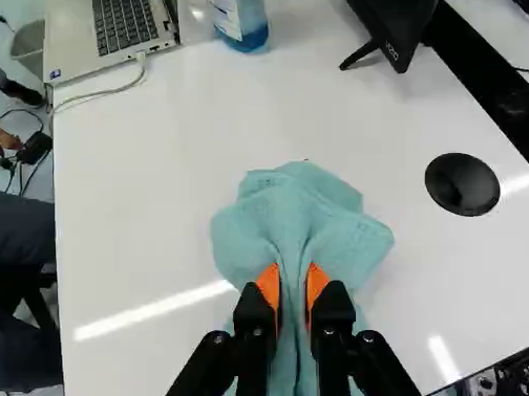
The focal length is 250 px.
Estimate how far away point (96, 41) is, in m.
0.41
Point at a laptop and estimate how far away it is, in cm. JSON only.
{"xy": [126, 16], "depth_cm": 42.8}
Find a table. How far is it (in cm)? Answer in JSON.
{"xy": [154, 221], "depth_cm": 30.5}
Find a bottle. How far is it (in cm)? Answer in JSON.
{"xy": [237, 9], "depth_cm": 34.4}
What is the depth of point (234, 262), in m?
0.20
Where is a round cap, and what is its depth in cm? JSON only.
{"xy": [462, 183], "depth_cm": 30.8}
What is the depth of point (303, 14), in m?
0.43
